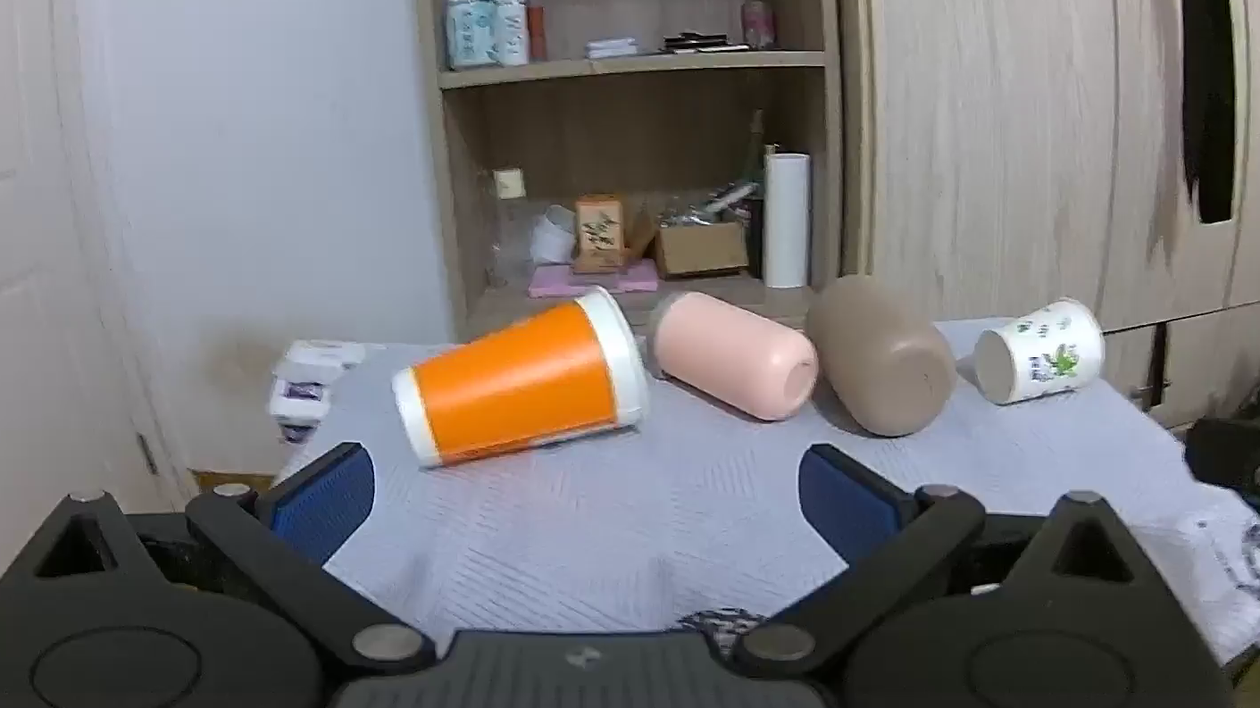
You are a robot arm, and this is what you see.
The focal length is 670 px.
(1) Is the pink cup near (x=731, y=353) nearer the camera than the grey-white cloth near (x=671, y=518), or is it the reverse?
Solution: the grey-white cloth
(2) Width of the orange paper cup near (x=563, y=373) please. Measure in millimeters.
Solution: approx. 72 millimeters
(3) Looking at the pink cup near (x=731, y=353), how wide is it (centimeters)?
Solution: approx. 6.0 centimeters
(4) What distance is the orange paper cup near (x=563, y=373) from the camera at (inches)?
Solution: approx. 14.9 inches
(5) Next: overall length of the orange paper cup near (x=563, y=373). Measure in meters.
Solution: approx. 0.140 meters
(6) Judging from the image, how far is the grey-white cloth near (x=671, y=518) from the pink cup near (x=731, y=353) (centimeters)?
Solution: approx. 12.5 centimeters
